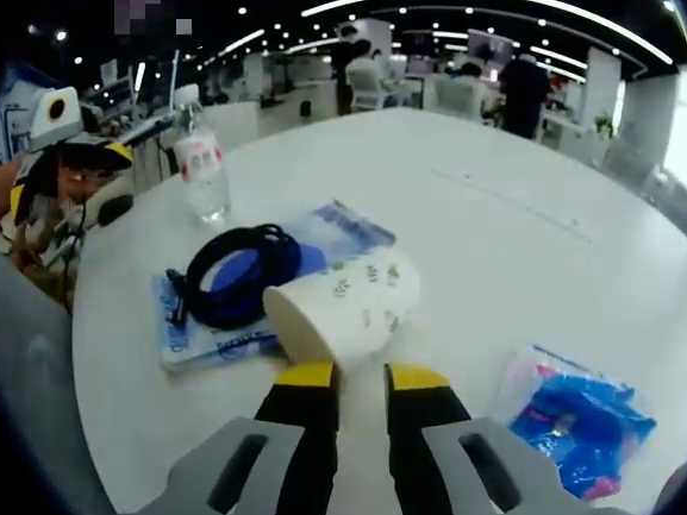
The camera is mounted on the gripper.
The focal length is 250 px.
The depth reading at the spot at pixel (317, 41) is 142.7 inches.
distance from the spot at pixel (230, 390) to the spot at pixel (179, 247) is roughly 7.9 inches
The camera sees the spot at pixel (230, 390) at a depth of 5.6 inches.
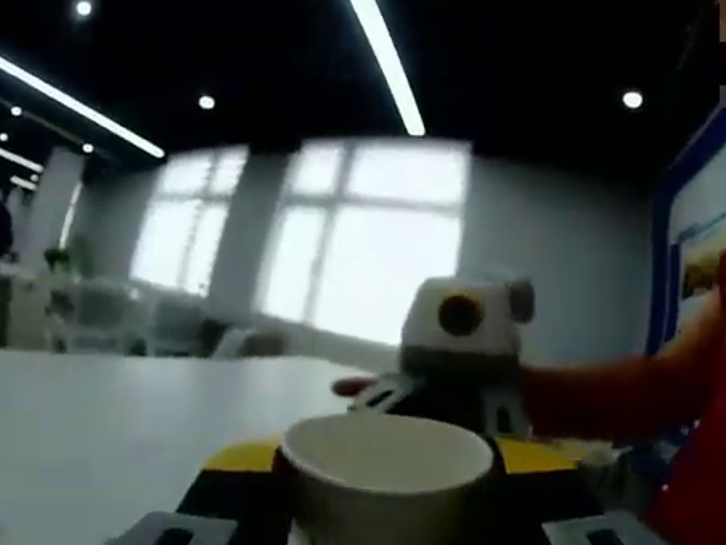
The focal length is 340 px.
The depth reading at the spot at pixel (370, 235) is 113.6 inches.
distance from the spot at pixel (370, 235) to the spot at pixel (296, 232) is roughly 28.7 inches
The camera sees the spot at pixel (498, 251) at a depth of 98.1 inches.
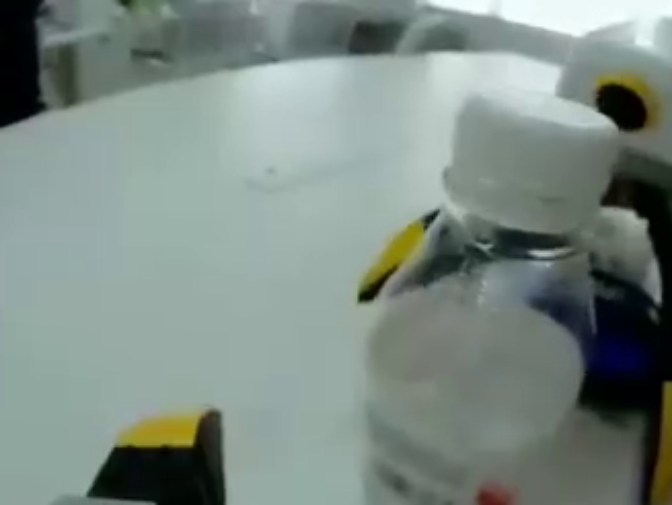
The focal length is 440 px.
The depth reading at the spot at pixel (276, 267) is 13.0 inches.
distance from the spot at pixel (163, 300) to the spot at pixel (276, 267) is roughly 3.6 inches
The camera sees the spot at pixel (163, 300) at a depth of 11.6 inches.
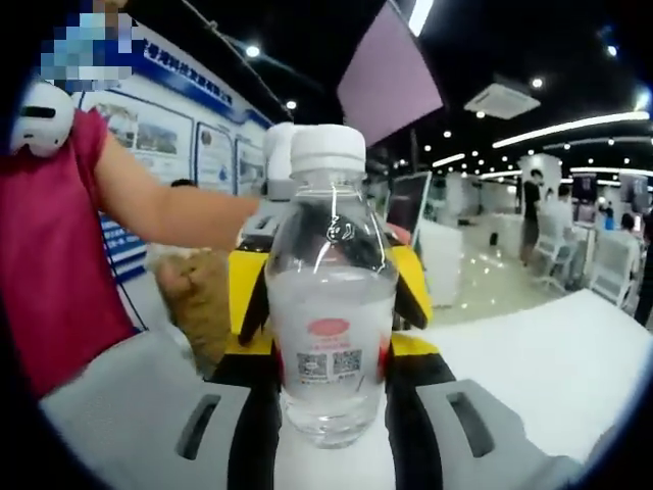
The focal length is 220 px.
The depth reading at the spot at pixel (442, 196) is 176.0 inches.
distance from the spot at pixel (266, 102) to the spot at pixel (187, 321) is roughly 128.5 inches
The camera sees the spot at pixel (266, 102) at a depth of 109.4 inches.
